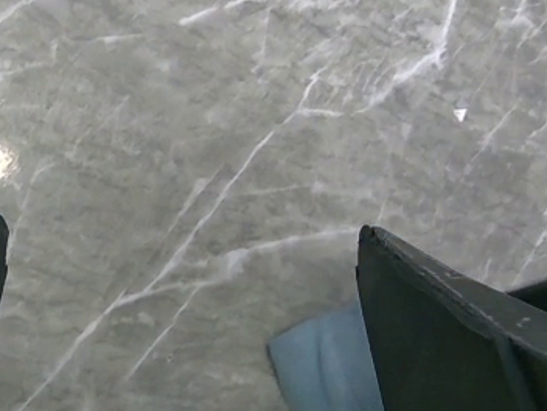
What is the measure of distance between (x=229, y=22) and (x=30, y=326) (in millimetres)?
189

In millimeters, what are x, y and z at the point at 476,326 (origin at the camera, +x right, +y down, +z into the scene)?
(28, 17, 91)

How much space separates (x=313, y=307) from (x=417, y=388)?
23.6 cm

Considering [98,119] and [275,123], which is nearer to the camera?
[98,119]

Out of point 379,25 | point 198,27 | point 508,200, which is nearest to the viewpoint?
point 198,27

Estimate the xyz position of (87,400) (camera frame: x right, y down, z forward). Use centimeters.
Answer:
(-8.8, 9.3, 28.7)

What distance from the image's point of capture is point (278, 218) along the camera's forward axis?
34.1cm

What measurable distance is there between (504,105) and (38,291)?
1.065 ft

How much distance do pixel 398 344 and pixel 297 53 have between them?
0.257 metres

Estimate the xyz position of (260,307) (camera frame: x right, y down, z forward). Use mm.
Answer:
(-8, 54, 332)

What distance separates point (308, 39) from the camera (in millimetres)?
356

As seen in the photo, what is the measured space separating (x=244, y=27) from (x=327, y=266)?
143 mm

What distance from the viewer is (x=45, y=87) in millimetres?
283

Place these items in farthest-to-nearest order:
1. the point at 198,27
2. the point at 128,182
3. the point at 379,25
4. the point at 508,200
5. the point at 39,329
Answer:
the point at 508,200 → the point at 379,25 → the point at 198,27 → the point at 128,182 → the point at 39,329

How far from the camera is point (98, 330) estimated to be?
29.1 cm

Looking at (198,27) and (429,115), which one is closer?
(198,27)

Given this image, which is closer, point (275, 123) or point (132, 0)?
point (132, 0)

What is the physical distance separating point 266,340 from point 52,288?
11.8 centimetres

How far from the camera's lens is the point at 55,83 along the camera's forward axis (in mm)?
286

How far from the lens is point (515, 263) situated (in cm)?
42.3

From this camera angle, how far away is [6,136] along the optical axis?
0.899 feet

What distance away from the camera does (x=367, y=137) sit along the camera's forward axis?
0.372 metres

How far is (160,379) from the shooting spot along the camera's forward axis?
0.304m
